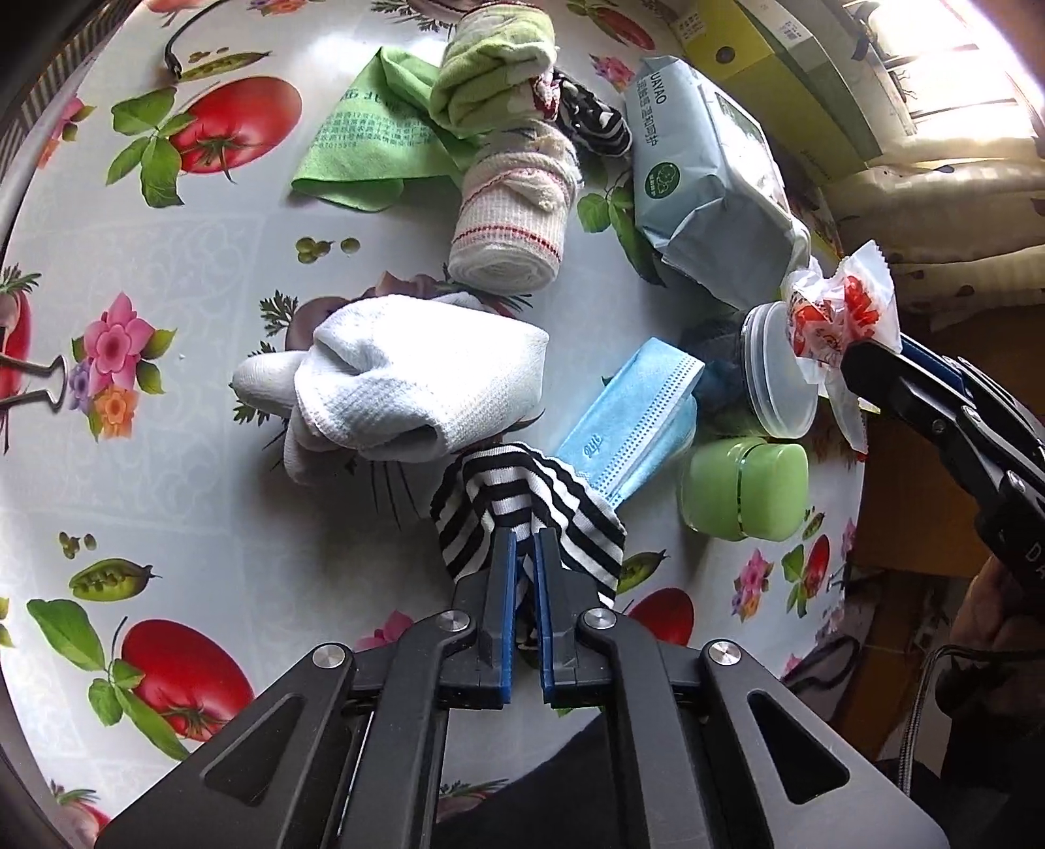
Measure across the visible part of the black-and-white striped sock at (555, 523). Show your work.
Actual size ≈ 7.2 cm
Endpoints: (430, 504), (626, 534)
Size in the image = √((626 − 430)² + (534 − 504)²) = 198 px
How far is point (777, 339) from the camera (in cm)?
16.1
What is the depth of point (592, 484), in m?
0.15
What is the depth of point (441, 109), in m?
0.12
